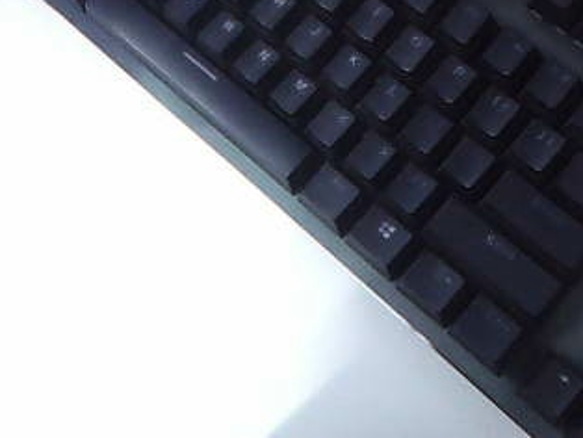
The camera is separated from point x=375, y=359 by 12.5 inches.
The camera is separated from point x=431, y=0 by 11.4 inches.
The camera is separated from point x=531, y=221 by 10.7 inches.
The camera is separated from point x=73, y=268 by 13.8 inches.
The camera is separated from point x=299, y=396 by 12.6 inches.
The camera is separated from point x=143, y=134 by 14.0 inches.
